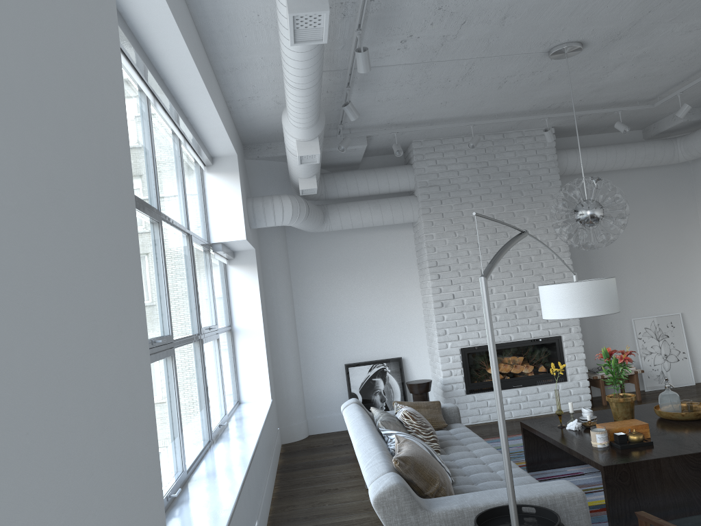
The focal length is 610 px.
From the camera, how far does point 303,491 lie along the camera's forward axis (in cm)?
499

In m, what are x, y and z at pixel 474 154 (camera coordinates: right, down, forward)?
(1.41, -1.23, 6.91)

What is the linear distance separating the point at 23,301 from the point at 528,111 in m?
5.99

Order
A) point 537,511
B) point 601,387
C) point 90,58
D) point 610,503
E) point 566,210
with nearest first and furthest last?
point 90,58
point 537,511
point 610,503
point 566,210
point 601,387

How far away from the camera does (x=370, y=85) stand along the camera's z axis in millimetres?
4932

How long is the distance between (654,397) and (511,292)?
2074mm

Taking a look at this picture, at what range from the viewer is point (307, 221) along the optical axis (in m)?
6.25

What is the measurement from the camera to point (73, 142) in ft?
4.39

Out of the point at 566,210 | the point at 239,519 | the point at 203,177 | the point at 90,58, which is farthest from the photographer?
the point at 203,177

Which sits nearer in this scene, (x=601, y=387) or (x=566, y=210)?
(x=566, y=210)

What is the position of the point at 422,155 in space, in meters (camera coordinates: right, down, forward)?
(0.81, -1.21, 6.85)

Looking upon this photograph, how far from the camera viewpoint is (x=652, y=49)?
487 centimetres

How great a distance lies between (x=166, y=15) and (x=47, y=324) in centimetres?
217

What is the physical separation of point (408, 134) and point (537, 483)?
4434mm

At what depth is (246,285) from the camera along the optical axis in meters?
6.32

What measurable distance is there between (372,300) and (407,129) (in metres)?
2.16

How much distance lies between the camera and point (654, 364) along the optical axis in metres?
7.41

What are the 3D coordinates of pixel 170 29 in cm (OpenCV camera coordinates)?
(-88, -114, 297)

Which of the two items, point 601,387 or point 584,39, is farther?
point 601,387

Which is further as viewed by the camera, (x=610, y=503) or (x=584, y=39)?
(x=584, y=39)

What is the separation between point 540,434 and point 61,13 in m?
4.08

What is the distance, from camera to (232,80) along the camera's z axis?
4.49m

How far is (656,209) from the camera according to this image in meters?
7.63
